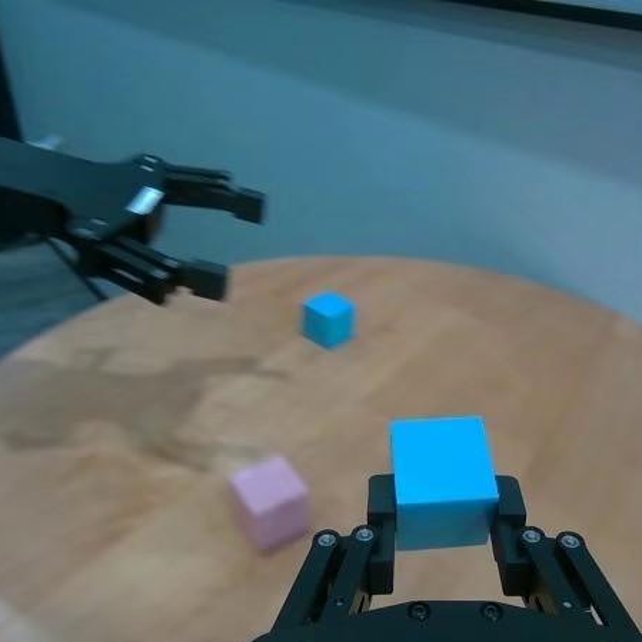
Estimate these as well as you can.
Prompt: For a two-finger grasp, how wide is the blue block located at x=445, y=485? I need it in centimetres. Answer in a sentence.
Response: The blue block located at x=445, y=485 is roughly 2.9 centimetres across.

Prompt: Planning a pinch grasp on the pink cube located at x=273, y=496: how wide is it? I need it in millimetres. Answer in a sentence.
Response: To grasp the pink cube located at x=273, y=496, the gripper must open about 34 millimetres.

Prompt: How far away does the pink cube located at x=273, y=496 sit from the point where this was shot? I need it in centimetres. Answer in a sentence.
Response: The camera is separated from the pink cube located at x=273, y=496 by 27.8 centimetres.

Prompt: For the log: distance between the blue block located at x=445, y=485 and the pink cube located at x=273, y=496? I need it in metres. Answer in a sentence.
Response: The segment joining the blue block located at x=445, y=485 and the pink cube located at x=273, y=496 has a length of 0.144 metres.

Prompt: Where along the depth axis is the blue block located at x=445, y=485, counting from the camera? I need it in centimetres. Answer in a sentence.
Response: The range from the camera to the blue block located at x=445, y=485 is 16.1 centimetres.

